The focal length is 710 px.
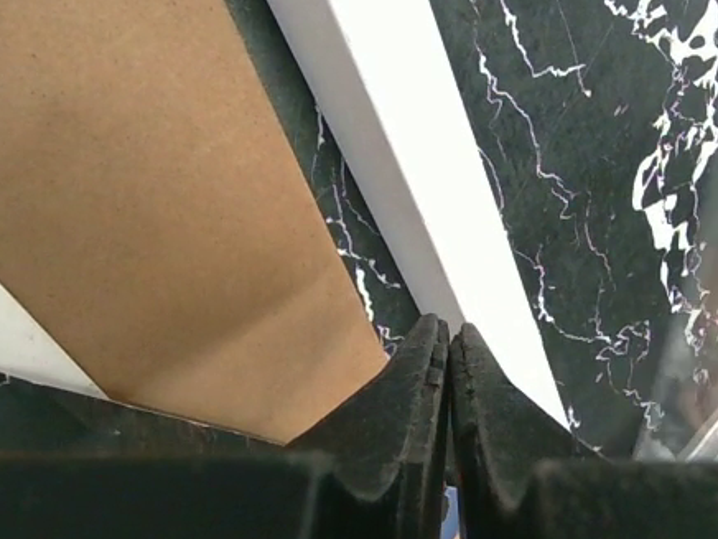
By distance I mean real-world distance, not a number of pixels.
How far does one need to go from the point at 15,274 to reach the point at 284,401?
0.231ft

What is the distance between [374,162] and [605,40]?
9.4 centimetres

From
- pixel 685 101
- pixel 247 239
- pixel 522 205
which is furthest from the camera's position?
pixel 685 101

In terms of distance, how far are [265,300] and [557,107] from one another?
0.099 m

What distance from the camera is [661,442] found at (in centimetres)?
33.9

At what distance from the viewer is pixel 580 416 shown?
0.910 ft

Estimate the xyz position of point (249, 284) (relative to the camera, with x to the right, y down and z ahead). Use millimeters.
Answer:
(-23, 3, 158)

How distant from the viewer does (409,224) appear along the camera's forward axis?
0.155 metres

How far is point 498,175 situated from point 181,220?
89mm

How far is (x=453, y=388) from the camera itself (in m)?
0.104

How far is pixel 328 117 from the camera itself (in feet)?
0.495

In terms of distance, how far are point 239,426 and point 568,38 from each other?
13.1 cm

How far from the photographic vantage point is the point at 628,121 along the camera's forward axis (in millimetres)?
218

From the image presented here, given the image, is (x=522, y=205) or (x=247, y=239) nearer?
(x=247, y=239)

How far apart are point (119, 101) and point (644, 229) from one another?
0.191 metres

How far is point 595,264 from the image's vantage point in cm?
24.0

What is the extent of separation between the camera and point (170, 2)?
0.124m

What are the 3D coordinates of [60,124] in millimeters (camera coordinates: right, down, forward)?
(-48, -24, 123)

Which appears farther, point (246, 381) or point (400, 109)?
point (246, 381)

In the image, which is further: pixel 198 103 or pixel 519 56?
pixel 519 56

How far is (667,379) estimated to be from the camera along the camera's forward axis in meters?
0.315

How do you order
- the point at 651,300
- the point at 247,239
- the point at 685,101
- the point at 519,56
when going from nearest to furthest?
the point at 247,239 → the point at 519,56 → the point at 685,101 → the point at 651,300

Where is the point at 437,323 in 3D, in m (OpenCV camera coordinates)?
(0.016, 0.011, 0.139)
